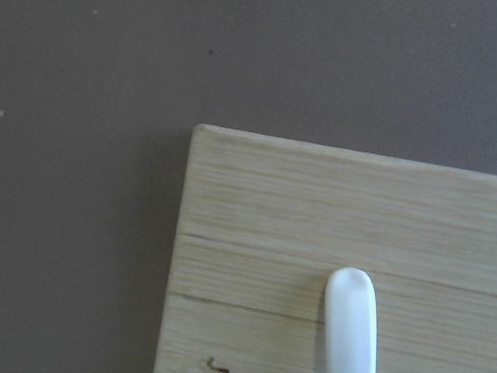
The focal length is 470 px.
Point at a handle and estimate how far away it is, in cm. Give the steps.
Pixel: (350, 300)
Edges: (327, 357), (375, 357)
Size in pixels = 375 − 327 = 48 px
Physical size ≈ 1.6 cm
Distance from the camera = focal length × physical size / size in pixels = 470 × 1.6 / 48 = 15.7 cm
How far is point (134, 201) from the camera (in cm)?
19.0
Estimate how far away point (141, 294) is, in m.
0.192
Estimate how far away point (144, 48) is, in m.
0.186
